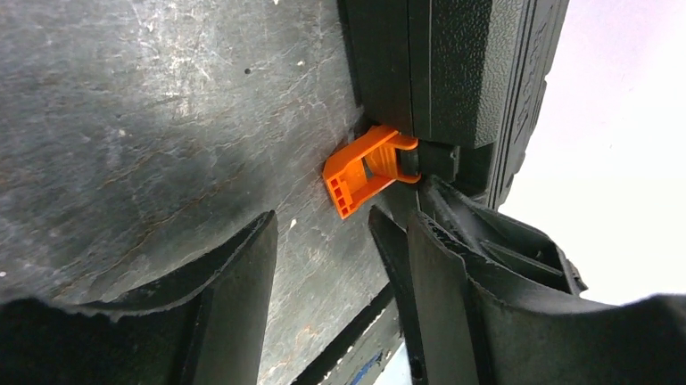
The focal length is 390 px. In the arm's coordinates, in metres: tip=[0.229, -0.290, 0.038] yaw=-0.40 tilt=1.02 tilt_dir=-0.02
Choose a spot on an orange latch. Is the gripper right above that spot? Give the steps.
Orange latch: at (353, 186)
Where the gripper would land: (281, 194)
Offset right in the picture: about 0.046 m
Offset up in the picture: about -0.019 m (as if seen from straight overhead; perspective puts the point's pixel above the landing spot)
Picture right, in the arm's axes = (cos(yaw), sin(yaw)) = (cos(-0.40), sin(-0.40)) = (0.921, -0.389)
Picture up, in the arm's axes = (-sin(yaw), cos(yaw)) = (0.389, 0.921)
Move = offset right * picture right + offset up * picture up = 0.046 * (0.921, -0.389) + (-0.019) * (0.389, 0.921) = (0.035, -0.035) m
New position = tip + move = (0.229, -0.290) + (0.035, -0.035) = (0.264, -0.325) m
Length of the move = sqrt(0.035^2 + (-0.035)^2) = 0.049 m
Lined up (within 0.02 m)? 0.049 >= 0.02, so no
